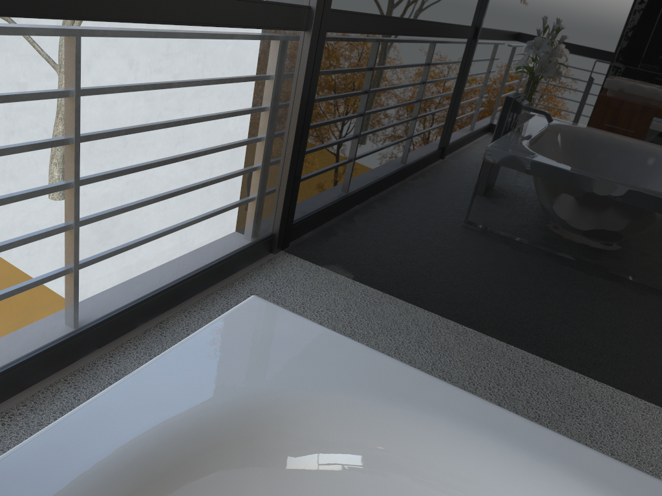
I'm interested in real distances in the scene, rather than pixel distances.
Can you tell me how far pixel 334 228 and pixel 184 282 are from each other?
2.40ft

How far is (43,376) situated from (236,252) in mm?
922

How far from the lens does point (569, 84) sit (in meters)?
1.95

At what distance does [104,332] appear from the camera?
5.96 ft

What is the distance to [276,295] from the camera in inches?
91.6

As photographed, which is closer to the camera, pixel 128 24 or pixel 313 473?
pixel 313 473

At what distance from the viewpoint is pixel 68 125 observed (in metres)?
4.29

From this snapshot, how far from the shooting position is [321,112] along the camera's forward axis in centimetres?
241

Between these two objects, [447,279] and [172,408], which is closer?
[172,408]

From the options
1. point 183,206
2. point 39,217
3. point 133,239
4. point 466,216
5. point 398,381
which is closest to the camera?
point 398,381

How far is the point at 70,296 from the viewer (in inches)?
169

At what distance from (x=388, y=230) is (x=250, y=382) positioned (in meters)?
1.47

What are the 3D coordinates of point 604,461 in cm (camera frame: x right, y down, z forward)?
(49, 39, 102)

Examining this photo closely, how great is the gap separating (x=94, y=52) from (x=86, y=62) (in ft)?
0.25

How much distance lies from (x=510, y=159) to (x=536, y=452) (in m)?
1.32

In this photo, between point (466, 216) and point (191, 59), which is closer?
point (466, 216)

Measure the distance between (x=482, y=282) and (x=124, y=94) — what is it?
2.11 meters

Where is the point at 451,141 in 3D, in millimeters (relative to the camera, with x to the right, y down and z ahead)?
(461, -387, 2192)

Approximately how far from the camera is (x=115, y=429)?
878 mm

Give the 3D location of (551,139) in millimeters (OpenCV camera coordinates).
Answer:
(780, -362, 2026)

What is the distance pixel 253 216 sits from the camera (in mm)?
5919

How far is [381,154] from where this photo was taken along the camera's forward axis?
234cm

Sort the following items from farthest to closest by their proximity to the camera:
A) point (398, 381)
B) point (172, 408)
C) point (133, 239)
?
1. point (133, 239)
2. point (398, 381)
3. point (172, 408)
